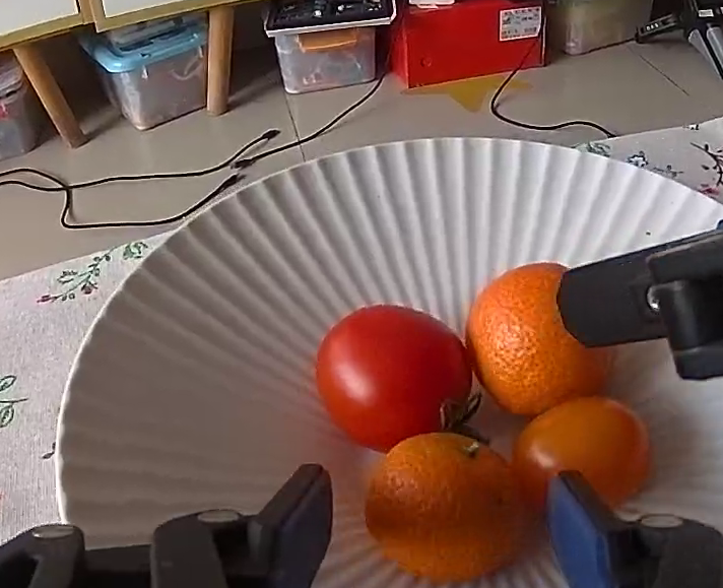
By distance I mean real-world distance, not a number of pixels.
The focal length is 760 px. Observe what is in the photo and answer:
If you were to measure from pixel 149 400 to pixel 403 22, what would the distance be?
0.958 meters

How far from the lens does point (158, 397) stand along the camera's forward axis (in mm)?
189

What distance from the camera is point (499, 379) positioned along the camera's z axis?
191 millimetres

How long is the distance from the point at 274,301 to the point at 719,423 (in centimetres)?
13.2

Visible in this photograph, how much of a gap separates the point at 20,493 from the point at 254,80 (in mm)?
1003

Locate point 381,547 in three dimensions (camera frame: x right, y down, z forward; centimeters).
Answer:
(0.4, 5.7, 16.3)

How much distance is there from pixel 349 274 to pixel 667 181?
10.9 centimetres

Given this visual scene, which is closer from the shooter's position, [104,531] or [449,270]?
[104,531]

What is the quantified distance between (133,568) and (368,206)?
0.168 meters

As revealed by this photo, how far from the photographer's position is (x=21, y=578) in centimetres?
8.7

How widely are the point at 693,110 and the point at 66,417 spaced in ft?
3.409

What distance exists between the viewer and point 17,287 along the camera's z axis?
28.2 cm

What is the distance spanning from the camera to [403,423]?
0.185m

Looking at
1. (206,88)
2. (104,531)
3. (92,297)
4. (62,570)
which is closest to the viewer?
(62,570)

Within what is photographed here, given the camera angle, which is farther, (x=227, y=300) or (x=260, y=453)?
(x=227, y=300)

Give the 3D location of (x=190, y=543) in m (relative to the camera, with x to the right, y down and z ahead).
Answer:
(-0.023, 0.032, 0.092)

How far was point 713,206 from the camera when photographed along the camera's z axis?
0.223m

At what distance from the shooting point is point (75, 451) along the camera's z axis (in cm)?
16.5

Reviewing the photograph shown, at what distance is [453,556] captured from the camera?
6.16 inches

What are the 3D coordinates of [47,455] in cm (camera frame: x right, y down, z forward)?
(-9.9, 4.9, 21.8)

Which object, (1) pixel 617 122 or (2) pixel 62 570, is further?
(1) pixel 617 122

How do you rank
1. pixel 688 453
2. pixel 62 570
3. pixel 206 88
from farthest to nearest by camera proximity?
pixel 206 88
pixel 688 453
pixel 62 570

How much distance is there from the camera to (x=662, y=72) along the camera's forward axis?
109.7 centimetres
